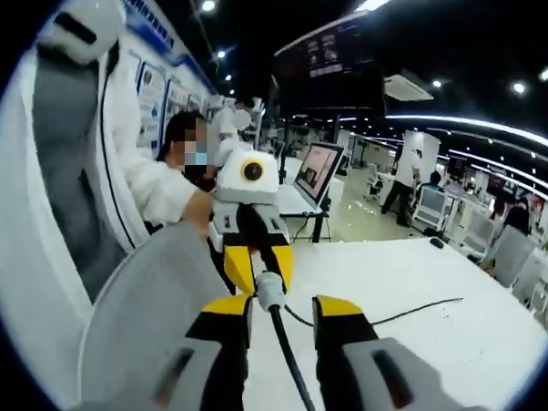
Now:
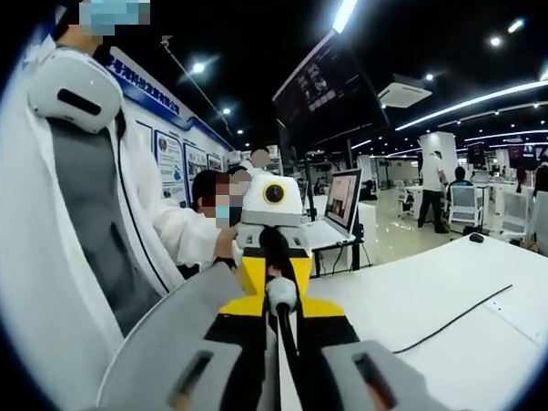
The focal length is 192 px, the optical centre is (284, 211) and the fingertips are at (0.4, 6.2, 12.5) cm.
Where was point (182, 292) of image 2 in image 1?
[150, 253]
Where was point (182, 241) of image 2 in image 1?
[151, 198]
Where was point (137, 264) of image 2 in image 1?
[105, 218]
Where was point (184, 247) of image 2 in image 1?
[152, 205]
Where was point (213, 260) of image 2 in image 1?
[179, 219]
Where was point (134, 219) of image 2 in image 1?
[108, 168]
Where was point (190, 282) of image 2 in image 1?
[157, 241]
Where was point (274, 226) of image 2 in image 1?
[249, 203]
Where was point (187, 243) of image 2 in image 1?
[155, 201]
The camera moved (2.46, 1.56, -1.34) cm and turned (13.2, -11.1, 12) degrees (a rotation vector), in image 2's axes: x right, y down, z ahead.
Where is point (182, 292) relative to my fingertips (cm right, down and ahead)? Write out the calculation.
Same point in image 1: (150, 253)
Lens distortion: too large to triangulate
Depth by eye ≈ 25.2 cm
Right of the camera ≈ -16.1 cm
Down from the camera ≈ 12.9 cm
From the fingertips = (right, down, depth) − fingertips = (-16.1, 12.9, 25.2) − (0.4, 6.2, 12.5) = (-16.5, 6.7, 12.7) cm
Would closing now pinch that exact spot? no
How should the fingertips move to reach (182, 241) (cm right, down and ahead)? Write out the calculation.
Same point in image 1: (151, 198)
Lens distortion: too large to triangulate
Depth by eye ≈ 31.4 cm
Right of the camera ≈ -18.8 cm
Down from the camera ≈ 5.5 cm
From the fingertips = (right, down, depth) − fingertips = (-18.8, 5.5, 31.4) − (0.4, 6.2, 12.5) = (-19.2, -0.7, 18.9) cm
Would closing now pinch that exact spot? no
